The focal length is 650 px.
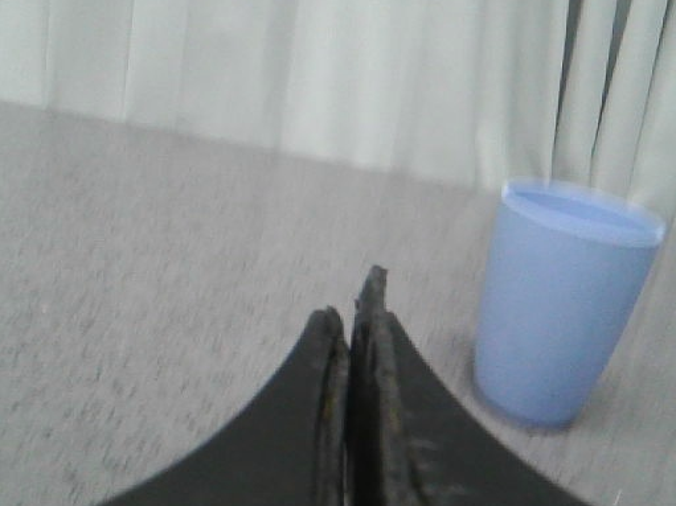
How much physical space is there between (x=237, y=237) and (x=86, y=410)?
231 mm

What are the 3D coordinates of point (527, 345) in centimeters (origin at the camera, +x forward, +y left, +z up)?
(31.8, -9.2, -4.5)

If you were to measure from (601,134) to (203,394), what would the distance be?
0.661m

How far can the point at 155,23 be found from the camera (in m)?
0.724

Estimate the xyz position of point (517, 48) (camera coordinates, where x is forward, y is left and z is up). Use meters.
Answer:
(0.755, -0.214, 0.244)

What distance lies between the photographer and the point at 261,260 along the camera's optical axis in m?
0.461

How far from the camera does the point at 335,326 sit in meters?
0.109

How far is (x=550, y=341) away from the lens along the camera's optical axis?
0.311m

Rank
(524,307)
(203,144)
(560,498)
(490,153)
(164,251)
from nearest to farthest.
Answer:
(560,498)
(524,307)
(164,251)
(203,144)
(490,153)

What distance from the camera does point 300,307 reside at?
0.406m

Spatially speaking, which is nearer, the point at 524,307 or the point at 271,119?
the point at 524,307

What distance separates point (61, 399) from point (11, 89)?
0.596m

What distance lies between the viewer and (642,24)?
0.742 meters

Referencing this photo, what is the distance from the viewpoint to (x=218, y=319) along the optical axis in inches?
14.67

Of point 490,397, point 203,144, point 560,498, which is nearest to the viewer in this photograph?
point 560,498

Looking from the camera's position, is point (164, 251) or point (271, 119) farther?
point (271, 119)

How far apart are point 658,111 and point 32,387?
2.491 feet

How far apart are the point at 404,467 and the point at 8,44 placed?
0.810 m

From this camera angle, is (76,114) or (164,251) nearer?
(164,251)

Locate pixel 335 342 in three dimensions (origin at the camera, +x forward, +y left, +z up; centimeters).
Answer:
(10.4, 0.0, -1.4)

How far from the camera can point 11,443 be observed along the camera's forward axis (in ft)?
0.836

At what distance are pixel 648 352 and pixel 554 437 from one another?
152 millimetres

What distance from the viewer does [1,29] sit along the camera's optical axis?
73.1 cm
